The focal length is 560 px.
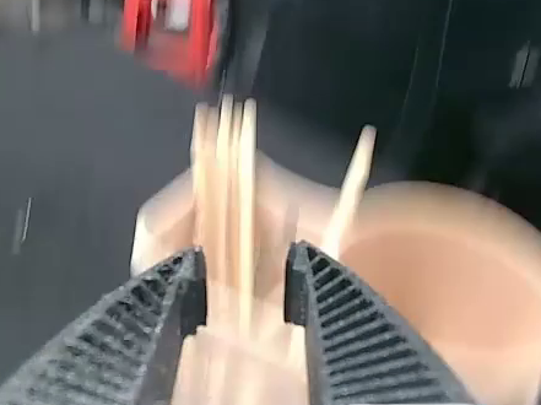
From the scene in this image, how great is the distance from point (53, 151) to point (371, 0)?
42.9 centimetres

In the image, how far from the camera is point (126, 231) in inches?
16.05

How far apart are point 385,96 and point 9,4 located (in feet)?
5.88

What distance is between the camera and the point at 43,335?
0.34 metres

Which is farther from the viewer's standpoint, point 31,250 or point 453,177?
point 453,177

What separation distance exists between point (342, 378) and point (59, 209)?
363 mm

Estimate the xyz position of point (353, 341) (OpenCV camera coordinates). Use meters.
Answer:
(0.014, 0.024, 0.100)

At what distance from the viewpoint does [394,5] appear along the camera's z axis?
66.5 cm

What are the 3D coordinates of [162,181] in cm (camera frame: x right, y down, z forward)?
(-8.8, -1.7, 45.2)

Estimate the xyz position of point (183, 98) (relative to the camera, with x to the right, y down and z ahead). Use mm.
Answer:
(-86, -102, 539)

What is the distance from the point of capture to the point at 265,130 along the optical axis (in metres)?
0.53

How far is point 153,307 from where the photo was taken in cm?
10.7

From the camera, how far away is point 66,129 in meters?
0.48

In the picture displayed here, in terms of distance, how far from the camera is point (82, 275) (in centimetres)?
37.4

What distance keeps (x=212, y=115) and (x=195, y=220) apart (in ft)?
0.89

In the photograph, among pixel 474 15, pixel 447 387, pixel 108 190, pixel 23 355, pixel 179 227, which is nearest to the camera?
pixel 447 387

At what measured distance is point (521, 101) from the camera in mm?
748

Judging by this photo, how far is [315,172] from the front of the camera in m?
0.50

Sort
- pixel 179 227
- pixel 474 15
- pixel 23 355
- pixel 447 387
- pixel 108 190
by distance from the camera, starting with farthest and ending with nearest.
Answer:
pixel 474 15
pixel 108 190
pixel 23 355
pixel 179 227
pixel 447 387

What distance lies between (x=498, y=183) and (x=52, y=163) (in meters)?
0.62

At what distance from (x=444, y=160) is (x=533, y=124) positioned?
5.12 inches

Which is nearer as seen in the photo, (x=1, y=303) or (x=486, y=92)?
(x=1, y=303)

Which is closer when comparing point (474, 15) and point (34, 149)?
point (34, 149)
